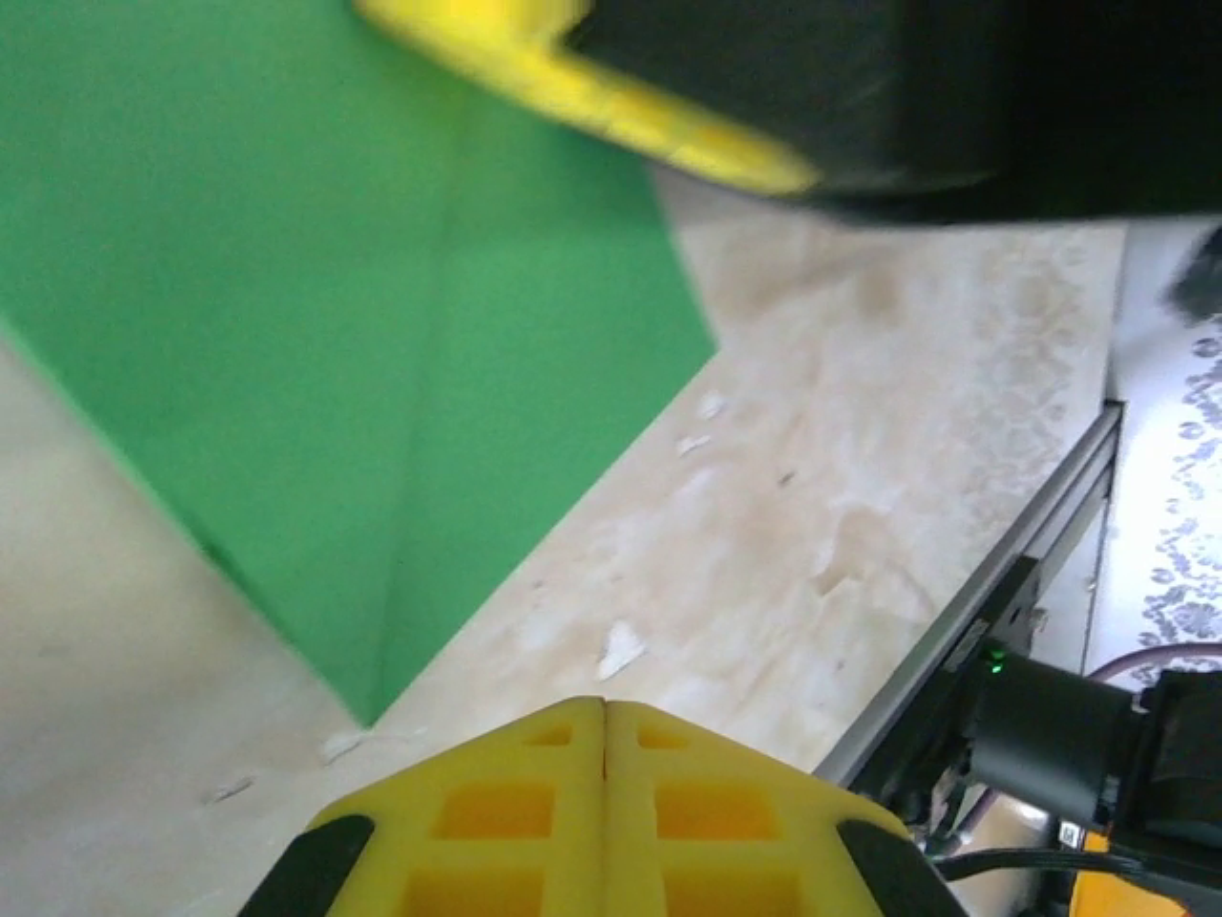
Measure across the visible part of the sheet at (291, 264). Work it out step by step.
True size ≈ 7.0 cm
Edges: (106, 434), (482, 92)
Apparent size = sqrt((482 - 106)^2 + (434 - 92)^2) = 508 px
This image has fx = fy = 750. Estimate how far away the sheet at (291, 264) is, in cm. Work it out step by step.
Depth = focal length * true size / apparent size = 750 * 7.0 / 508 = 10.3 cm
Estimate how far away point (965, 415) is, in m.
0.294
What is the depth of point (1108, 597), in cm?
59.4
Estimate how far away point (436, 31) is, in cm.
8.5
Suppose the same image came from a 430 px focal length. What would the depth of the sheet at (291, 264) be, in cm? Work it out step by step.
Depth = focal length * true size / apparent size = 430 * 7.0 / 508 = 5.9 cm
